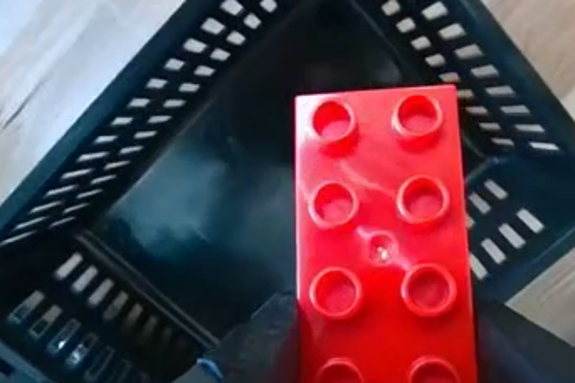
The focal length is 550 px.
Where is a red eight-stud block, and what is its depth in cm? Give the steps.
Pixel: (380, 241)
Opposite edges: (296, 259), (470, 257)
Size in the image = sqrt((470 - 296)^2 + (259 - 257)^2) = 174 px
Actual size: about 3.0 cm
Distance from the camera = focal length * actual size / size in the image = 550 * 3.0 / 174 = 9.5 cm
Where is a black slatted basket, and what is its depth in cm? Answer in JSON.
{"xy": [130, 257], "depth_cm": 19.9}
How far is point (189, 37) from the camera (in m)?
0.130
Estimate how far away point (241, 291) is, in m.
0.205
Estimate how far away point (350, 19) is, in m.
0.175
